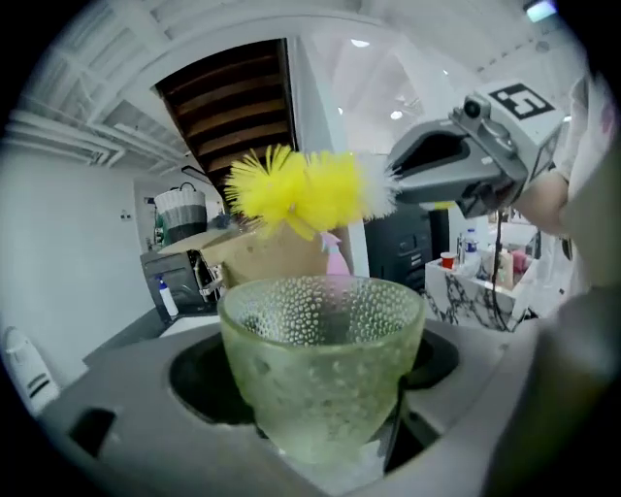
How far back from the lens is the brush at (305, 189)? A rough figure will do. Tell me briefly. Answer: Close to 3 inches.
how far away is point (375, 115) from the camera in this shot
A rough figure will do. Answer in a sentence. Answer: Its depth is about 82 inches.
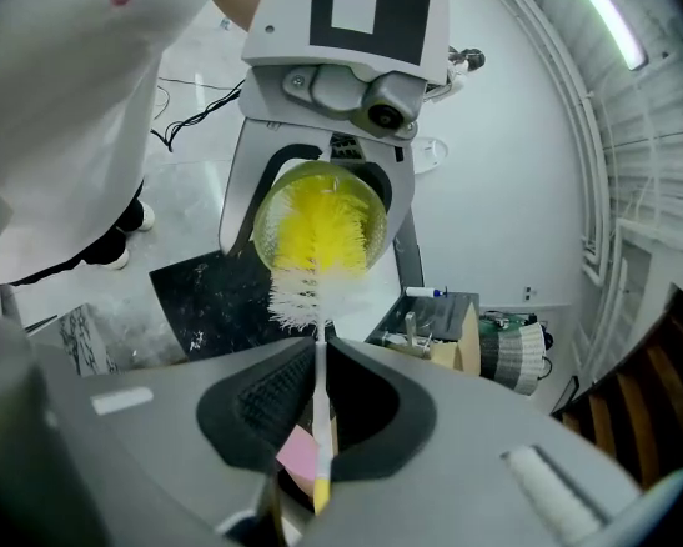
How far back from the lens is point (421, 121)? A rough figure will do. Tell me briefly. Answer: Close to 68 inches.
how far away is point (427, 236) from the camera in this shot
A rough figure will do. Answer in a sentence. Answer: Its depth is about 90 inches.
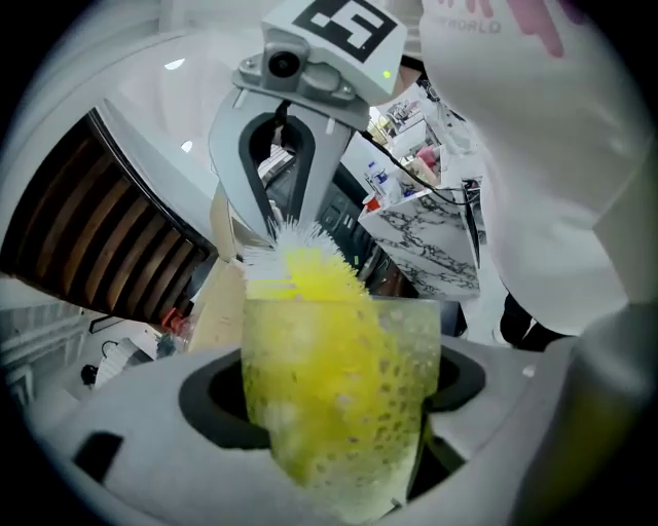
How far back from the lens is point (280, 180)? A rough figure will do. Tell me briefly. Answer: Close to 35 inches.
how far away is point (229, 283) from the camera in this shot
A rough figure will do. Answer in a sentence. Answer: Its depth is about 16 inches.
